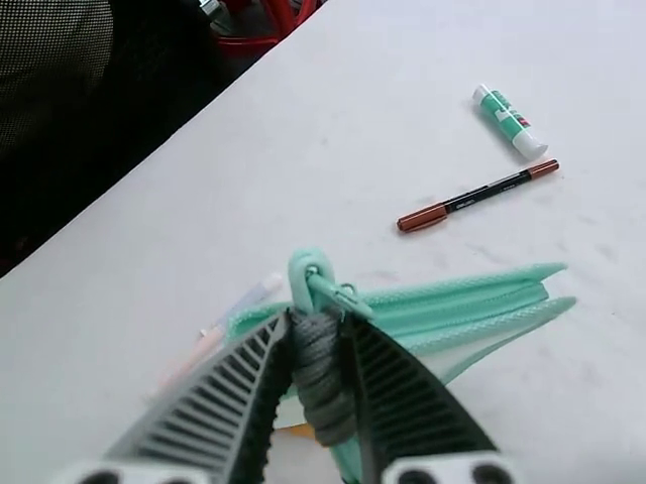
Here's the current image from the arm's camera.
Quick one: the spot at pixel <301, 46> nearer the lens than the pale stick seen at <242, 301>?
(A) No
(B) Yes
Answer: A
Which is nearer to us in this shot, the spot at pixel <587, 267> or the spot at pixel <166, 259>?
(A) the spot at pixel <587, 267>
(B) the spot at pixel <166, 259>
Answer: A
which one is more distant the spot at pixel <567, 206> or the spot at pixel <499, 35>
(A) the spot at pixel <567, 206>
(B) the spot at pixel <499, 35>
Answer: B
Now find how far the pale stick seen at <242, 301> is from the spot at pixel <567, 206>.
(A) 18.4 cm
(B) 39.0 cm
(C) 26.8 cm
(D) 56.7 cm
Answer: C
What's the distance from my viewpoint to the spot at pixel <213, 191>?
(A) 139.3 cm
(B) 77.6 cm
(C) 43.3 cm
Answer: C
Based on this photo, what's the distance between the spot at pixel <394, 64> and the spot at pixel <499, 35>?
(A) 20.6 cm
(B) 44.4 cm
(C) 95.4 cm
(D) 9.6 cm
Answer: D
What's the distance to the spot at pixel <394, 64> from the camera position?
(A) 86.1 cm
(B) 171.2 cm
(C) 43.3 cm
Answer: C
